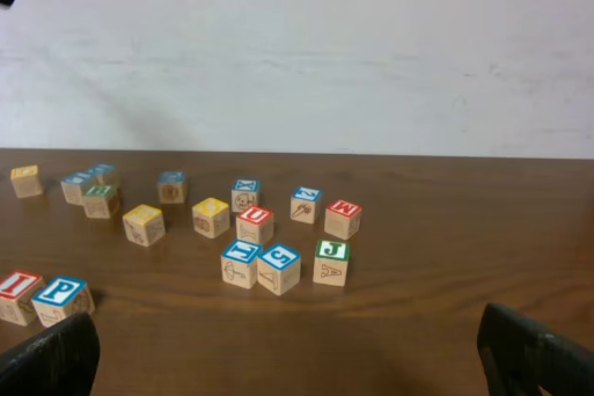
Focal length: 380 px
Could a parallel gripper set to 7 cm close around the yellow-topped cube near (210, 212)? yes
What is the distance between the yellow-topped cube near (210, 212) and the green block near (331, 249), measured point to point, in centimetres? 13.8 cm
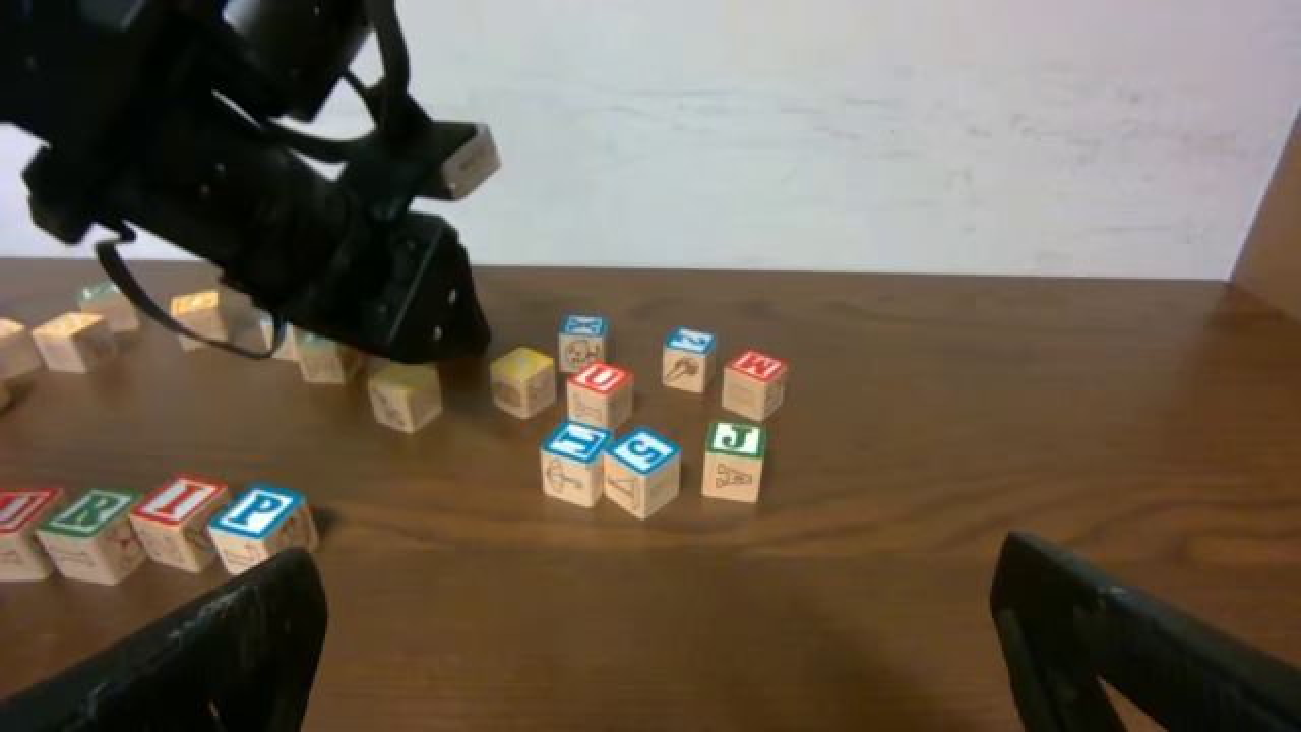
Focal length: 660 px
What is the distance between the green block near (734, 438) and the yellow-topped cube near (525, 367), measured point to point, in centimetres? 14.0 cm
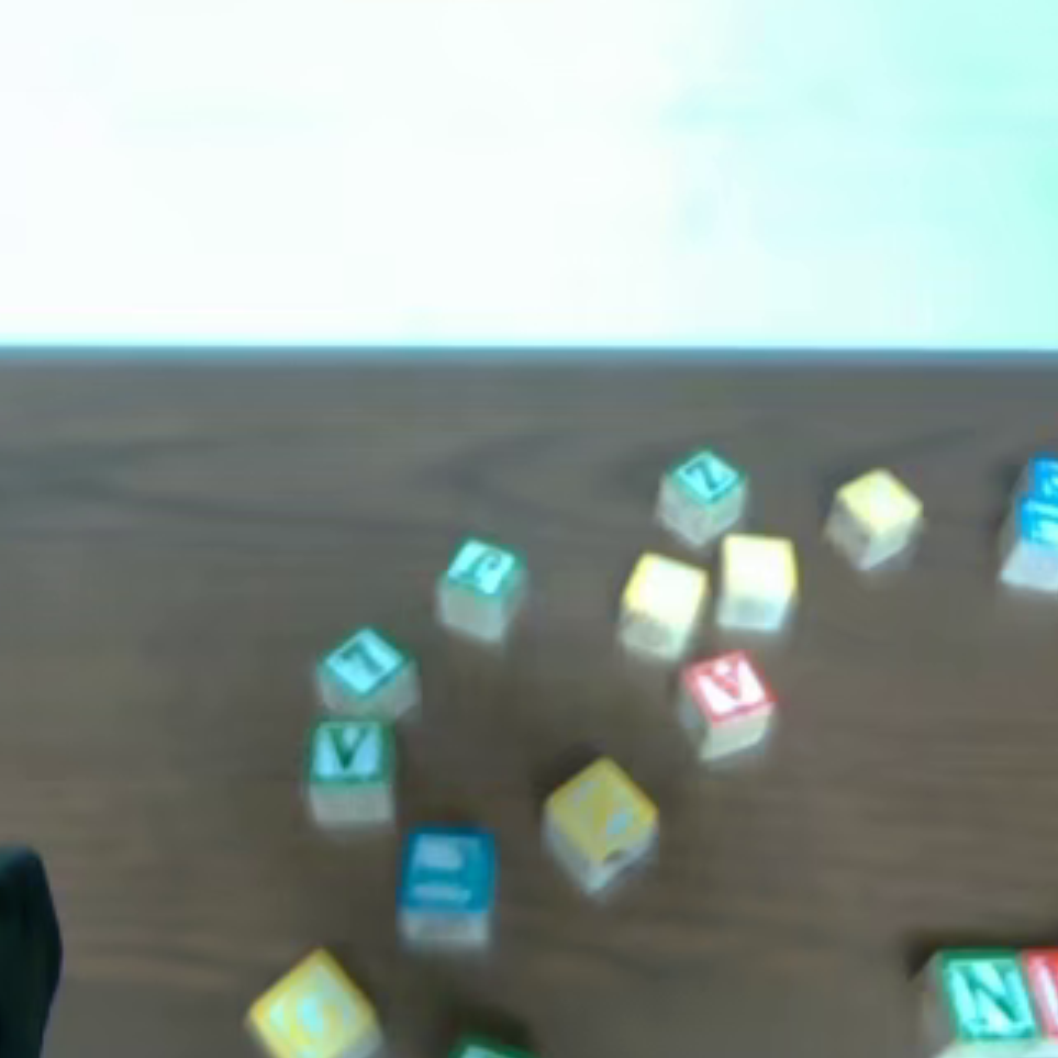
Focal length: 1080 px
What is the distance between the plain yellow cube near (756, 608) and the yellow-edged cube near (667, 585), measured point to point, in centimetres? 4.3 cm
